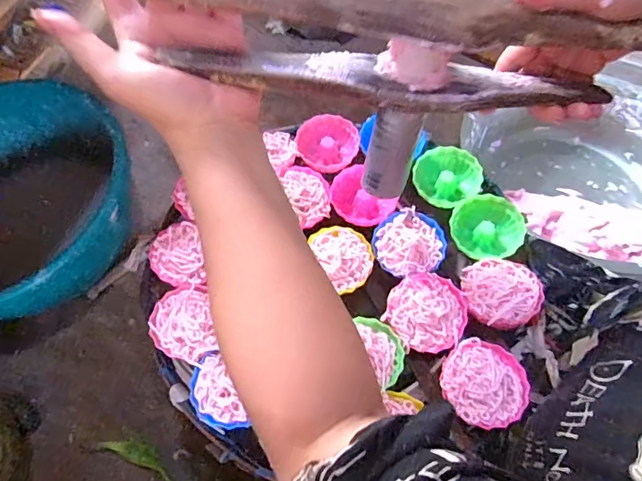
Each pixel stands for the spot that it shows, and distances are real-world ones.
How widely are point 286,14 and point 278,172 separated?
0.665 feet

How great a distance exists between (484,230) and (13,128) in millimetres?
902

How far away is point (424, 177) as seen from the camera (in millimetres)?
473

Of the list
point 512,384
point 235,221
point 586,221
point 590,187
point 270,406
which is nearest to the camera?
point 270,406

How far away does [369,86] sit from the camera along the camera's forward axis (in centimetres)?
29.8

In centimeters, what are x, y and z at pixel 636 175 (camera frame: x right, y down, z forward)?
(57.7, -11.9, 88.9)

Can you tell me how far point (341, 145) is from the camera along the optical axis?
1.641 feet

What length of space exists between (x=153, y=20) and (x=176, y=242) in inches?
7.42

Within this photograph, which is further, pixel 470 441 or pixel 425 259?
pixel 425 259

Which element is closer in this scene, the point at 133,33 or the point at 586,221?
the point at 133,33

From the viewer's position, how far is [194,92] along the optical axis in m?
0.281

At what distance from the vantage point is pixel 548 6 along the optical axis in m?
0.292

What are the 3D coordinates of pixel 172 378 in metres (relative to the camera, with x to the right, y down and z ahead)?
(-0.119, 0.111, 0.398)

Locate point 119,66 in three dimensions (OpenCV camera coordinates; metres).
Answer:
(-0.111, -0.096, 0.274)

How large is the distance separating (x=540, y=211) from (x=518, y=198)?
42mm

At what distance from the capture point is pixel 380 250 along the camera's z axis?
0.423 metres

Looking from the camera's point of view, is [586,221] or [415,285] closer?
[415,285]

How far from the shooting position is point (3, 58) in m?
1.167

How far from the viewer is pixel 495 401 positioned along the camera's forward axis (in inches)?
13.74

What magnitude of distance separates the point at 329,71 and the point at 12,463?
2.210 ft

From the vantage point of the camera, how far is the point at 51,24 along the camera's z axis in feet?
0.898

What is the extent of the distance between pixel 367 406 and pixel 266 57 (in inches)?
8.48

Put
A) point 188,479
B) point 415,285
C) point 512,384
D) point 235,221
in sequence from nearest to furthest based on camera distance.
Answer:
point 235,221 → point 512,384 → point 415,285 → point 188,479
